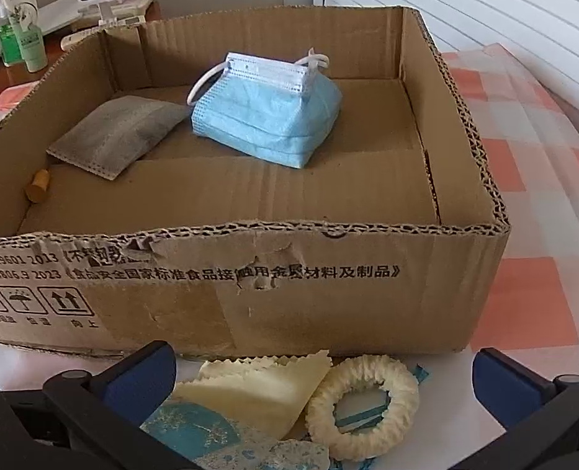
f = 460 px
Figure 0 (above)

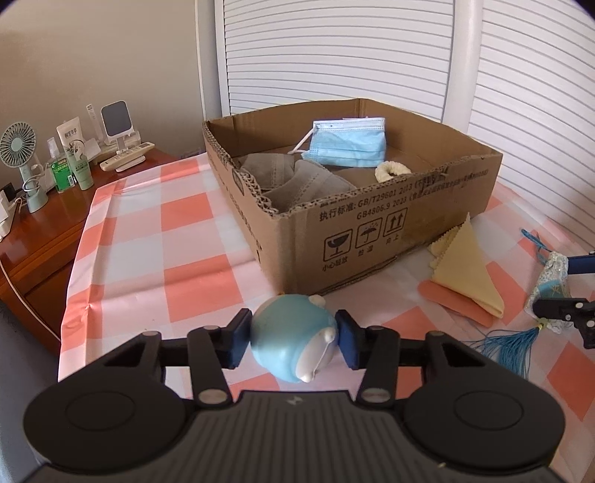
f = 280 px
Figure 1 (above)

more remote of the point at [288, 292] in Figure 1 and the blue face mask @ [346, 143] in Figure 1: The blue face mask @ [346, 143] in Figure 1
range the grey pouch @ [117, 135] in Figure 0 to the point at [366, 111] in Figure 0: 166 mm
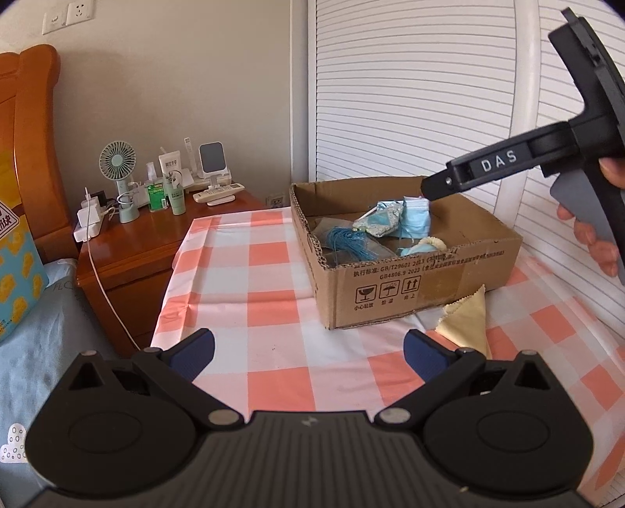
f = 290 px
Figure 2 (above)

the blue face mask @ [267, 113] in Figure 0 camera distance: 253 mm
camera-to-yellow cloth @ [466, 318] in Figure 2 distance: 276 mm
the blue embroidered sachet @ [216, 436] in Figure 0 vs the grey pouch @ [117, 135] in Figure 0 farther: The grey pouch
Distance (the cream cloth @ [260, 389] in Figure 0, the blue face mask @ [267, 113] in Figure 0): 151 mm
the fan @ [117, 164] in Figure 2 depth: 585 mm
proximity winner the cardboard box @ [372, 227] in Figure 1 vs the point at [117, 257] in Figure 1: The cardboard box @ [372, 227] in Figure 1
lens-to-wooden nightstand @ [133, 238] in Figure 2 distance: 573 mm
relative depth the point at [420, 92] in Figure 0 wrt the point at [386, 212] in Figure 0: 44 mm
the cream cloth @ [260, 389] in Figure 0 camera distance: 170 mm
